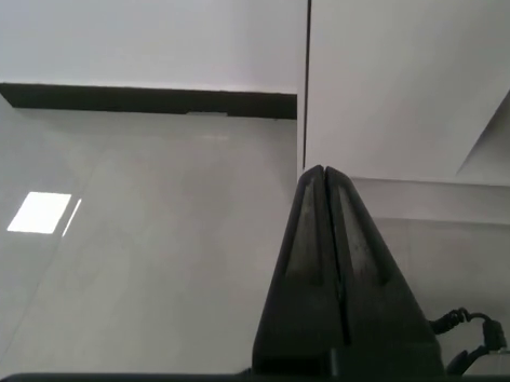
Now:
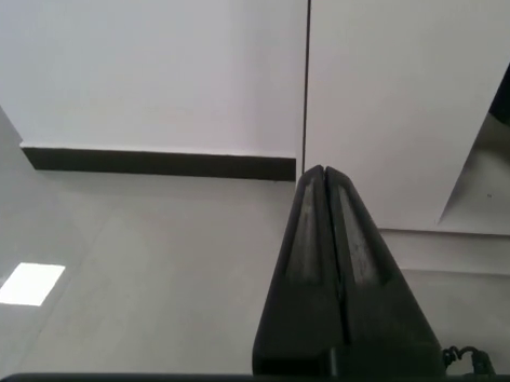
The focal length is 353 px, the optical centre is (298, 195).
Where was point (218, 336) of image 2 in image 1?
[219, 288]
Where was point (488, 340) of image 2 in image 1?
[499, 291]
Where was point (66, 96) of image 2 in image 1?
[30, 23]
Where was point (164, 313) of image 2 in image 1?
[163, 265]
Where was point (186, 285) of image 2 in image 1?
[184, 236]
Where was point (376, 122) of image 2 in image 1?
[395, 62]
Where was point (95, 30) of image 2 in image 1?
out of view
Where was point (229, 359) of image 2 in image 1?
[231, 312]
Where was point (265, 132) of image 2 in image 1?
[263, 64]
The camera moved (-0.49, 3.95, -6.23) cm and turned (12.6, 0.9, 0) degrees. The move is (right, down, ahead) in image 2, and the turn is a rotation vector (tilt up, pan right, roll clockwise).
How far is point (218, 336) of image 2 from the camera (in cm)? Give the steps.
Match in image 1: (219, 288)
Lens distortion: small
Corrected for the turn = (219, 288) rotated by (-12.6, -0.9, 0) degrees = (206, 378)
Disparity in y = 378 - 336 = 42 px
Pixels from centre = 378 - 195 = 183 px
Depth = (focal length · move down - pixels from centre · move ahead) / disparity = (353 · 3.95 - 183 · (-6.23)) / 42 = (1394.35 - (-1140.09)) / 42 = 2534.44 / 42 = 60.3 cm
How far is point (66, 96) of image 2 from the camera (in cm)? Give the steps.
Match in image 1: (30, 23)
Lens distortion: too large to triangulate
Depth by eye ≈ 73.2 cm
